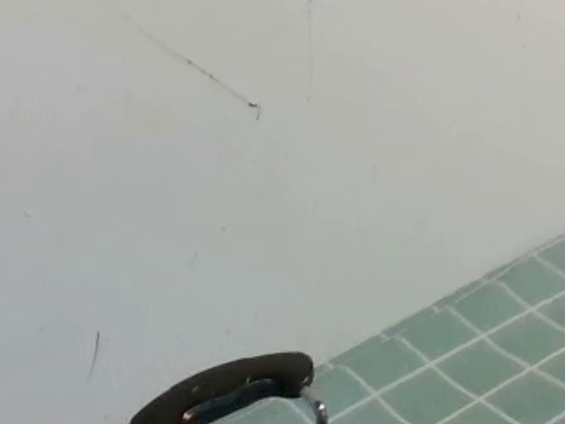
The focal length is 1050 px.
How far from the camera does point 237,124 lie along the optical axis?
1.846 feet

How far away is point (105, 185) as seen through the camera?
51.8 cm

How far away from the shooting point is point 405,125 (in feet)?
2.160

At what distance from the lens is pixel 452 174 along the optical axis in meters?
0.713

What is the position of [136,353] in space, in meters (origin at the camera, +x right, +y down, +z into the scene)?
(-0.081, 0.079, 0.578)

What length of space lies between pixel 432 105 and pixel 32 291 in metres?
0.286

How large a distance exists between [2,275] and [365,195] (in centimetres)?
25.1

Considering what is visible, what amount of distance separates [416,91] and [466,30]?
0.049 meters

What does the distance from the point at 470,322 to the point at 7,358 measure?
0.373 metres

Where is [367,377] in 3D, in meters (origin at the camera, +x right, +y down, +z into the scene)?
(0.058, 0.113, 0.712)

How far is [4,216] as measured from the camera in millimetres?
486

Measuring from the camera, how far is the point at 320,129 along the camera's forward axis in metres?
0.608

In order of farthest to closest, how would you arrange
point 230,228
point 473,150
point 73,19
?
1. point 473,150
2. point 230,228
3. point 73,19

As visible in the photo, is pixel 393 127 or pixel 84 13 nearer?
pixel 84 13

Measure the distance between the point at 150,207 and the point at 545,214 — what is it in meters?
0.382

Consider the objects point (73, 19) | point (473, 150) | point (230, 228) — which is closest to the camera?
point (73, 19)

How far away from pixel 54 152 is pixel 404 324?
1.155 ft

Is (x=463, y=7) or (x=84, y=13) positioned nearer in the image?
(x=84, y=13)

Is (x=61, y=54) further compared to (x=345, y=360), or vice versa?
(x=345, y=360)

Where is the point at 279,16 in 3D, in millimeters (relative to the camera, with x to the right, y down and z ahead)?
(-2, -101, 553)

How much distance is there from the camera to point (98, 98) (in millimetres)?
496

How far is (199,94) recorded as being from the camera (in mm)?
537

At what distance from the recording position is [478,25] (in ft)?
2.191
